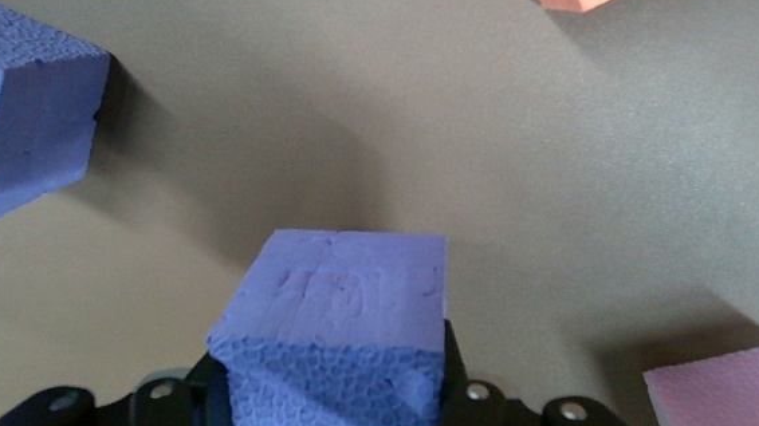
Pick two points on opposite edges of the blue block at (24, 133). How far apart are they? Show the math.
True size: about 7.4 cm
Edges: (24, 16), (24, 202)
Size in the image = 202 - 16 = 186 px
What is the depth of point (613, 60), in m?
0.191
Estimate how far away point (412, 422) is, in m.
0.125
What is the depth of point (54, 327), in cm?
26.2
